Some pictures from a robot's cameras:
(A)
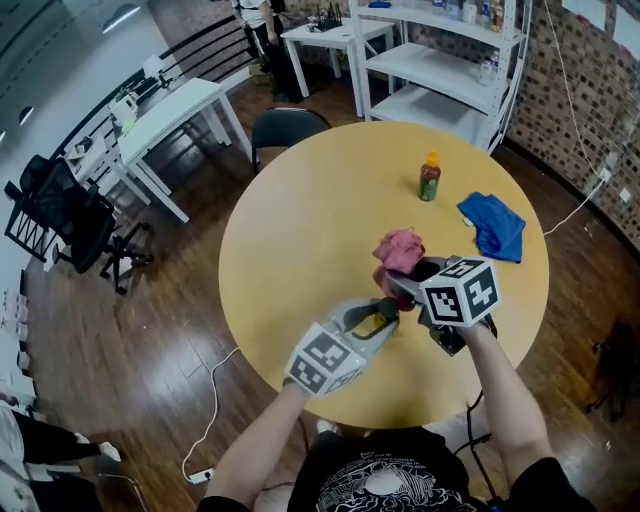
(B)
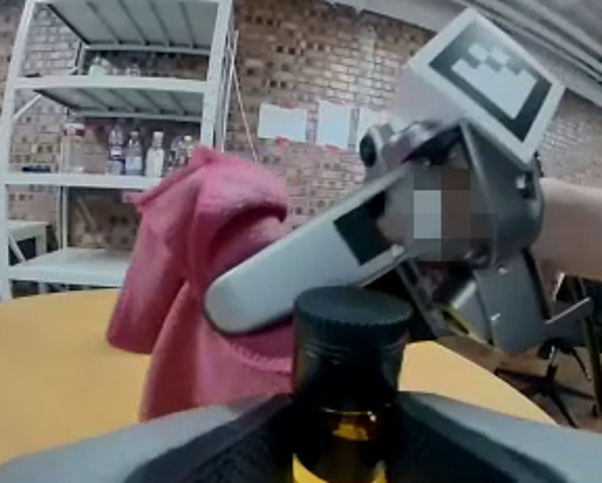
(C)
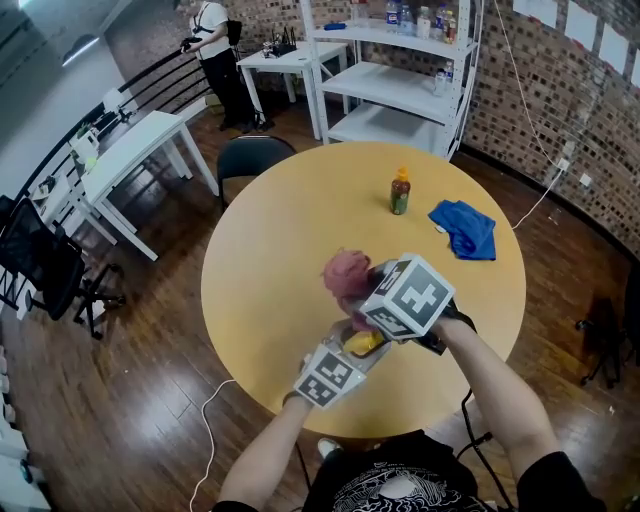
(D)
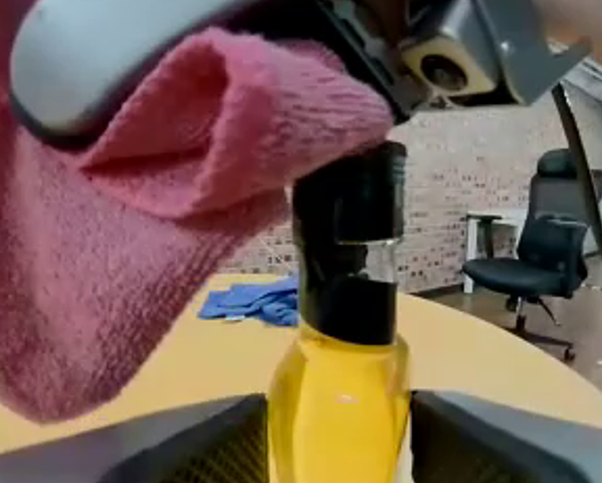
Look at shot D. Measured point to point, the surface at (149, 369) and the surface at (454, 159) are 106.9 inches apart.
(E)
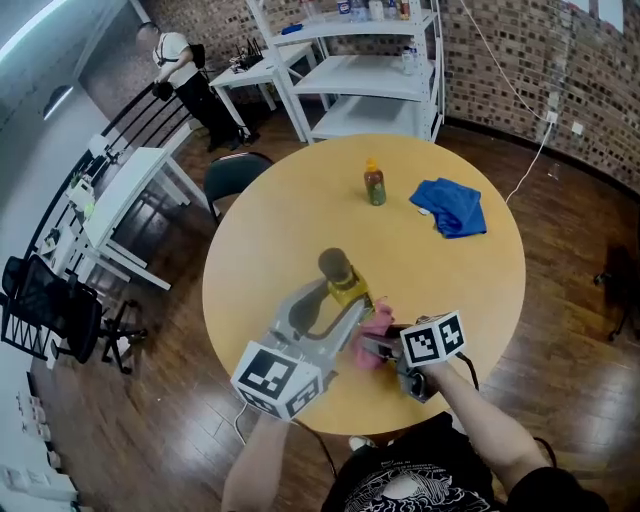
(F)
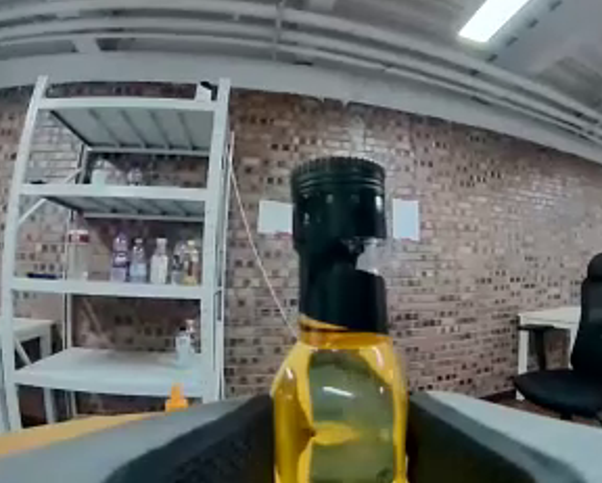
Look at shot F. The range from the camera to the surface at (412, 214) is 87.5 inches.
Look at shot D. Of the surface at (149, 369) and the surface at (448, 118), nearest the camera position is the surface at (149, 369).
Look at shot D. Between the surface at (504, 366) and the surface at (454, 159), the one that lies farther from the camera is the surface at (454, 159).
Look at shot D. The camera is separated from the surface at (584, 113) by 121.4 inches.
